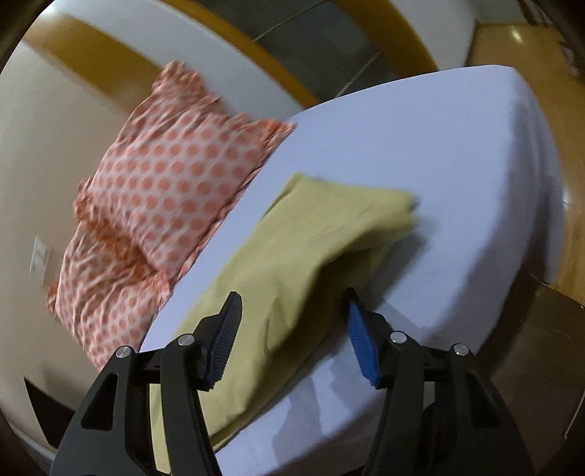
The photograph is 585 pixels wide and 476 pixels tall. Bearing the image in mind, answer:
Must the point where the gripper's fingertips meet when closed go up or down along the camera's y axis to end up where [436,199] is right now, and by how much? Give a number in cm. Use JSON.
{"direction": "up", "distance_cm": 6.0}

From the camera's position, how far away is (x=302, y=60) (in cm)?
92.0

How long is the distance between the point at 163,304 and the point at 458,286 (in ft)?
1.714

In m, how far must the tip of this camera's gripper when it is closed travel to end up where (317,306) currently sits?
0.015

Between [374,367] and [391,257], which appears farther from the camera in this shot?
[391,257]

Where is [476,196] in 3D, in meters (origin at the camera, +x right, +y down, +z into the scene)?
(0.102, -0.024, 0.093)

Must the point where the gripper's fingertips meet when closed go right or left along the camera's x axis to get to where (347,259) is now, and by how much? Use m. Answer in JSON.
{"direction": "right", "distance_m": 0.032}

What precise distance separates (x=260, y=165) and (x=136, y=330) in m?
0.493

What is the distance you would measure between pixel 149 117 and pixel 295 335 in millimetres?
531

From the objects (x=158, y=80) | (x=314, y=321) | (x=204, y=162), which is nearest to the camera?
(x=314, y=321)

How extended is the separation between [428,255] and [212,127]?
43.3cm

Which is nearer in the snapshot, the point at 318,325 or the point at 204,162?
the point at 318,325

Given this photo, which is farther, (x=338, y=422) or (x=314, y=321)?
(x=314, y=321)

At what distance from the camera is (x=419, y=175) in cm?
13.1

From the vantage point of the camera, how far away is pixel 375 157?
173mm

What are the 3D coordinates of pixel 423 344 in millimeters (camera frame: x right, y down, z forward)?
(60, 48, 83)

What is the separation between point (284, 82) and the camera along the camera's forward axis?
0.595 m

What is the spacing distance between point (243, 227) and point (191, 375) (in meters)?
0.249

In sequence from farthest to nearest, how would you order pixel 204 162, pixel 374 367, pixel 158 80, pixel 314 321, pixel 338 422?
pixel 158 80
pixel 204 162
pixel 314 321
pixel 338 422
pixel 374 367

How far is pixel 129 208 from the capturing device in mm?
380

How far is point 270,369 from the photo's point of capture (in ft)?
0.429

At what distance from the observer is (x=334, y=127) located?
0.272 meters

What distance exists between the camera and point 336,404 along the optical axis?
0.315 ft

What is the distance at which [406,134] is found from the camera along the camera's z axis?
15.8cm

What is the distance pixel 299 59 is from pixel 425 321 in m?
1.282

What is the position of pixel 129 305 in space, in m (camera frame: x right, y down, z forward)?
(-0.411, 0.168, 0.442)

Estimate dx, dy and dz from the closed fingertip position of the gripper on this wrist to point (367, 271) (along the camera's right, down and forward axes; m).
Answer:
(0.043, -0.017, -0.003)
